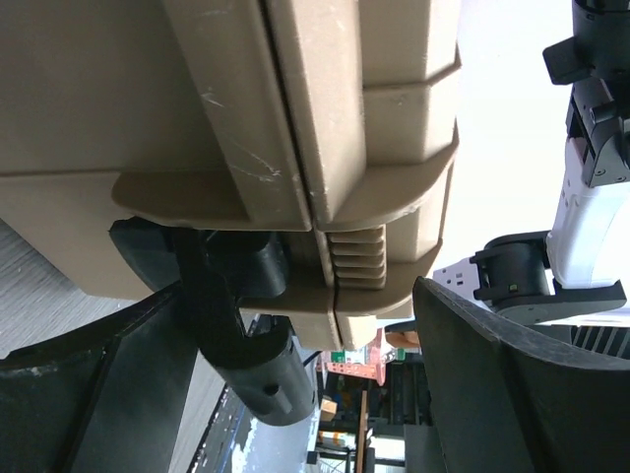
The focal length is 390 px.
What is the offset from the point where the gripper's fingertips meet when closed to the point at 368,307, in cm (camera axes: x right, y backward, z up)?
(2.4, -0.9, -1.1)

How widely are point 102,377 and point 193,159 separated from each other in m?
0.083

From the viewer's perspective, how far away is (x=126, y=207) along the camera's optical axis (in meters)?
0.138

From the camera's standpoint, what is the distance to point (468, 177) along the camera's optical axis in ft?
2.546

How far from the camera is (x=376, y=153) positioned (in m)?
0.125

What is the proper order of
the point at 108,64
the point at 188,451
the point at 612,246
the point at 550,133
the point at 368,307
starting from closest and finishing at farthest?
the point at 108,64, the point at 368,307, the point at 612,246, the point at 188,451, the point at 550,133

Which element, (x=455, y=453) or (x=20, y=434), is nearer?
(x=20, y=434)

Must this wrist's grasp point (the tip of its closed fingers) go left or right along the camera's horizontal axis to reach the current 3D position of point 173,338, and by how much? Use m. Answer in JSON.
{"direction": "left", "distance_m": 0.040}

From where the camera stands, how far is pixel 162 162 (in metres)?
0.141

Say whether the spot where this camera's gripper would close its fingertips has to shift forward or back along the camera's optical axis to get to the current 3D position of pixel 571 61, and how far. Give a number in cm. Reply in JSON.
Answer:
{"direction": "forward", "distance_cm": 6.1}

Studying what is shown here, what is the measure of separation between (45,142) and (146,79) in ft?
0.191

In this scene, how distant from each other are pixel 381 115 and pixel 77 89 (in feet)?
0.326

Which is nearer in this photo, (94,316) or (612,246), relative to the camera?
(94,316)

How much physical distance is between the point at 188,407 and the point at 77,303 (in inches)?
7.45

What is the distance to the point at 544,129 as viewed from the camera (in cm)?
70.1

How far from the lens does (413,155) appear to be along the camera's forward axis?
123 mm

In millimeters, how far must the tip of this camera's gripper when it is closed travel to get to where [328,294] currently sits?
17

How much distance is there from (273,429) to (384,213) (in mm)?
630

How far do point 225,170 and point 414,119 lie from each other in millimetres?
67

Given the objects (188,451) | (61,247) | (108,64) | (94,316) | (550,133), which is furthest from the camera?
(550,133)

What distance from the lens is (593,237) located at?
32.6cm

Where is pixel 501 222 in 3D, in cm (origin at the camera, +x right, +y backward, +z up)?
(39.6, -81.8, 3.5)

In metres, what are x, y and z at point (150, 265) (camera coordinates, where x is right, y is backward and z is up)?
(-0.065, -0.152, -0.011)

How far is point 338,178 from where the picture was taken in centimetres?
11.3

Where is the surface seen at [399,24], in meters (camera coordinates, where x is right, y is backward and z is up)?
(0.022, -0.099, 0.056)

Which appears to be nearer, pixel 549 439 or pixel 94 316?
pixel 549 439

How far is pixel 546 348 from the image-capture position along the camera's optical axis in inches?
3.12
